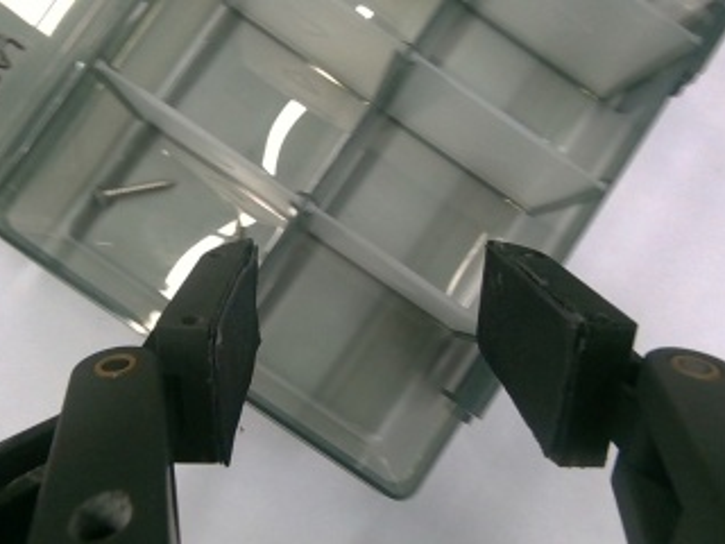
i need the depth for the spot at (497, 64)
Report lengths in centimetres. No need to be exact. Roughly 18 cm.
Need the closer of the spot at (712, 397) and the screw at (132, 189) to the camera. The spot at (712, 397) is nearer.
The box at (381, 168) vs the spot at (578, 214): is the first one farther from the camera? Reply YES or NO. YES
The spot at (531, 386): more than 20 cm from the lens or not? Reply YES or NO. NO
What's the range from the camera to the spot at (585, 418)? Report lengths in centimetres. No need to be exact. Looks like 8 cm.
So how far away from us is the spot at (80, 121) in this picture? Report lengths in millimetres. About 154 mm from the camera.
